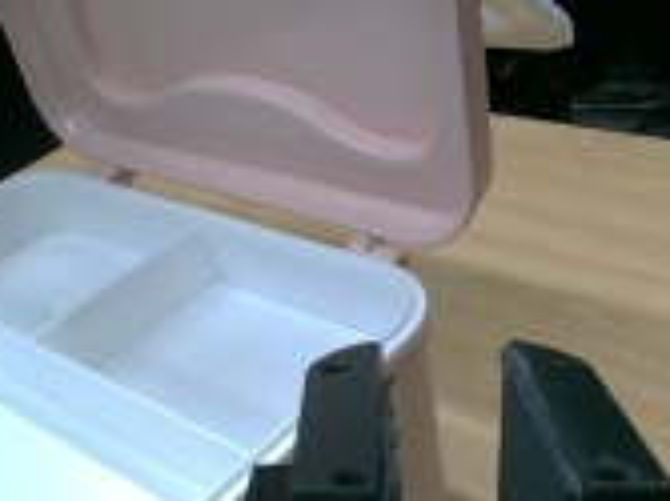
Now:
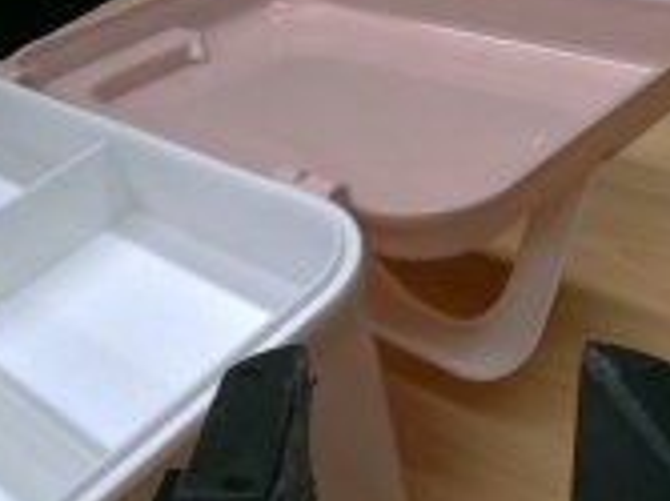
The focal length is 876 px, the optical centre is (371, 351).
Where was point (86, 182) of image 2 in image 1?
[181, 259]
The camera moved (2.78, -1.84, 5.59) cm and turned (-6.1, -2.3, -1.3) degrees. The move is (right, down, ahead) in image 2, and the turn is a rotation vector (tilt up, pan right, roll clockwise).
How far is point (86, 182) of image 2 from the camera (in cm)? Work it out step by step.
Same point in image 1: (181, 259)
Lens distortion: small
Without the rotation = (181, 259) rotated by (6.1, 2.3, 1.3) degrees = (218, 160)
Disparity in x = 218 - 86 = 132 px
Pixels from centre = 218 - 371 = -153 px
Depth = (focal length * move right - pixels from centre * move ahead) / disparity = (876 * 2.78 - (-153) * 5.59) / 132 = (2435.28 - (-855.27)) / 132 = 3290.55 / 132 = 24.9 cm
